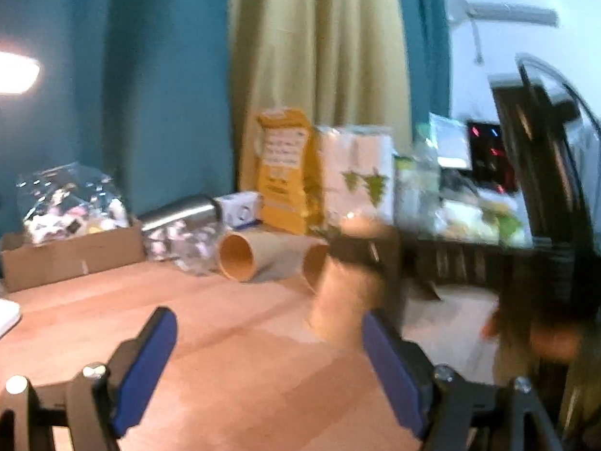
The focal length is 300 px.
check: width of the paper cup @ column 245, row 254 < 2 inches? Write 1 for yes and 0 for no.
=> 0
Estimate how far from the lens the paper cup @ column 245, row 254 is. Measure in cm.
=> 43.4
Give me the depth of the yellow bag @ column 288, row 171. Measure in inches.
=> 23.5
